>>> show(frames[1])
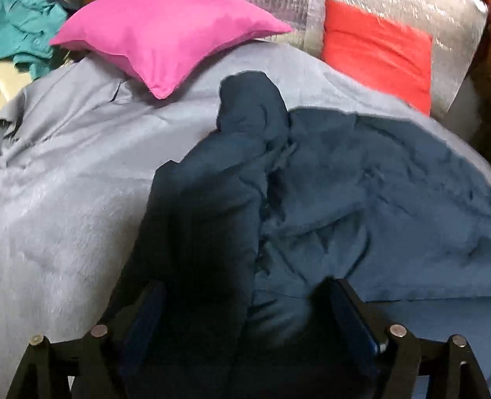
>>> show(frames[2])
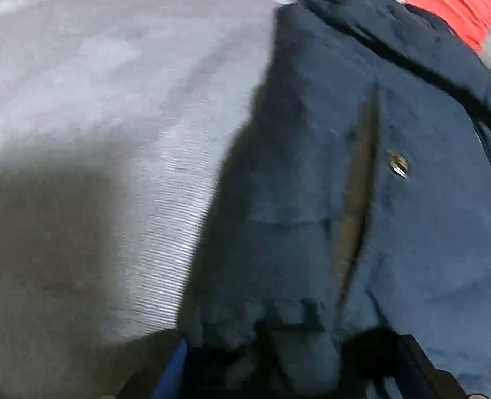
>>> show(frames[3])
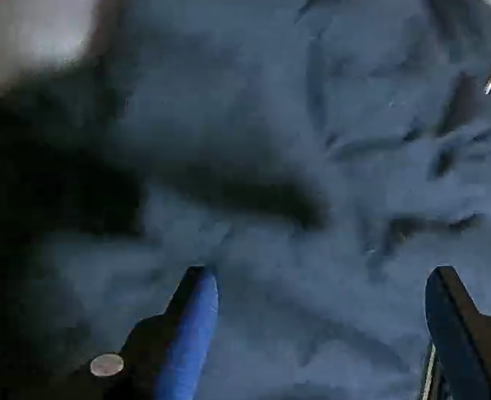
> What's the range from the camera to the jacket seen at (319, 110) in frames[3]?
7.5 in
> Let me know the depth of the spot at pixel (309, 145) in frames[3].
7.3 in
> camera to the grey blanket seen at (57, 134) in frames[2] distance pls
5.0 in
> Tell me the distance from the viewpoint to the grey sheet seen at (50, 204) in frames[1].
7.5 in
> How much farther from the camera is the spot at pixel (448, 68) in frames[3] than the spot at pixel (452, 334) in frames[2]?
4.2 in
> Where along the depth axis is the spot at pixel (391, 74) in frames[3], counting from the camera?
8.0 in
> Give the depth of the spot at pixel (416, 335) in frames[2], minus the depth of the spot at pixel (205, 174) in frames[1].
-1.2 in
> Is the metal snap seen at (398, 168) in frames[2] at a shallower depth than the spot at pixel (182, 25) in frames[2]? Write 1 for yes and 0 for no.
1
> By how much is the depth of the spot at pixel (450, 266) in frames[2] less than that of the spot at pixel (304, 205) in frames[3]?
2.0 in
